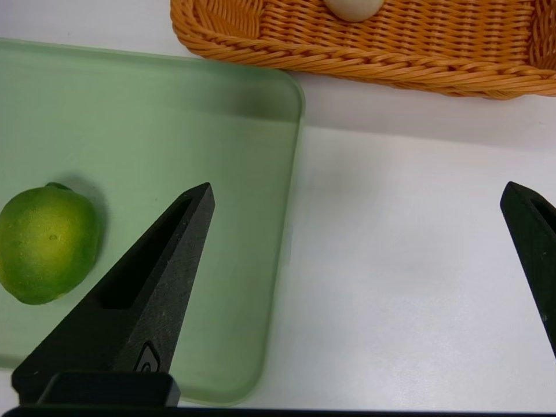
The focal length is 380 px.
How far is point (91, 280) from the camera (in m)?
0.304
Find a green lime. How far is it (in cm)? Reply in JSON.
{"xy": [45, 242], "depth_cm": 24.9}
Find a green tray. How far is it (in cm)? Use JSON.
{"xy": [182, 115], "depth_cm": 32.2}
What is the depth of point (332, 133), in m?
0.316
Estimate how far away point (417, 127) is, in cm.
31.4
